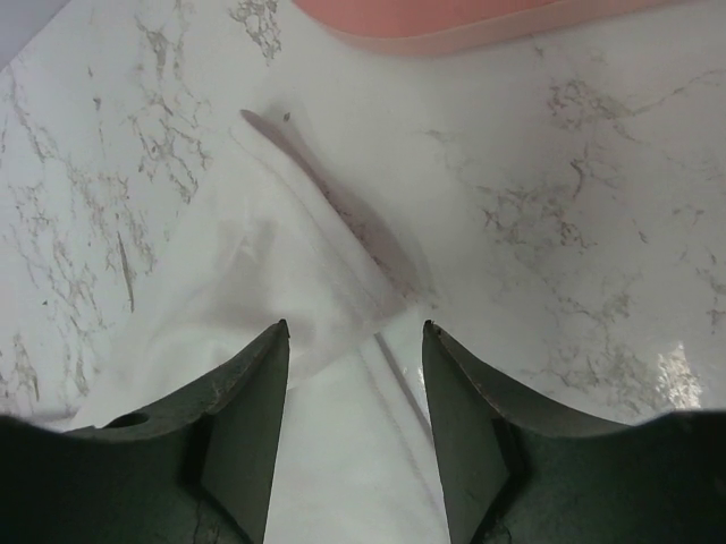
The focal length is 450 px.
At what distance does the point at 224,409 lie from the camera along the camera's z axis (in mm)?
80

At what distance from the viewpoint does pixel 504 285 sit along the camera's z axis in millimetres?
176

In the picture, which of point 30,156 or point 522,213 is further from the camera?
point 30,156

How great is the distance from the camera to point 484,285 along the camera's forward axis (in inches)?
7.08

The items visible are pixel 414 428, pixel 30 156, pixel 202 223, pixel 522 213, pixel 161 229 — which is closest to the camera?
pixel 522 213

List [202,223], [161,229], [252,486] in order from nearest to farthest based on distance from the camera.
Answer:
[252,486]
[202,223]
[161,229]

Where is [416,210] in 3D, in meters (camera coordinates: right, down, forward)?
(0.024, -0.027, 0.194)

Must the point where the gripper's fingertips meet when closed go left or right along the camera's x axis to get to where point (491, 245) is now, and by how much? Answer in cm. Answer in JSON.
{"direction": "right", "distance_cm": 5.5}

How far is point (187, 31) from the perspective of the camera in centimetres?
26.4

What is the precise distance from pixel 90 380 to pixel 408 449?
0.791ft

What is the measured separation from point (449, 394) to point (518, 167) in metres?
0.107

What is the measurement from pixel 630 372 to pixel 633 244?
0.045m

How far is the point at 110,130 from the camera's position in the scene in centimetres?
29.9

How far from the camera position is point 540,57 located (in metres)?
0.170

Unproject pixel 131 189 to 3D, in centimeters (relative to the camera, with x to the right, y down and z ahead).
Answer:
(-15.1, -5.5, 28.8)

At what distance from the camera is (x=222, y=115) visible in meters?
0.250

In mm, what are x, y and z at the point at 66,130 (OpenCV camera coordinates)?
(-219, -106, 325)

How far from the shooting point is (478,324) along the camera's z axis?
0.594 ft

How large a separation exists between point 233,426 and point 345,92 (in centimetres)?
17.3

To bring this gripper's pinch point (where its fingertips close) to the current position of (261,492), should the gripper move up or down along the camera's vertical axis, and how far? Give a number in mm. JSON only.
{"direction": "down", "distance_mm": 32}

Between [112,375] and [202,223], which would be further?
[112,375]

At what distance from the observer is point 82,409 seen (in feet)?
0.995

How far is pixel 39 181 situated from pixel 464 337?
0.349 metres

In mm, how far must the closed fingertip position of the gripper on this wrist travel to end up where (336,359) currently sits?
56

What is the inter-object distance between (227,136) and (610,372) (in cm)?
20.1

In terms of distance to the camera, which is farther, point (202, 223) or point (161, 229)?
point (161, 229)

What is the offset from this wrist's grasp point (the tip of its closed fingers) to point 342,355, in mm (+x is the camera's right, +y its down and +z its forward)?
(-7, 16, 51)
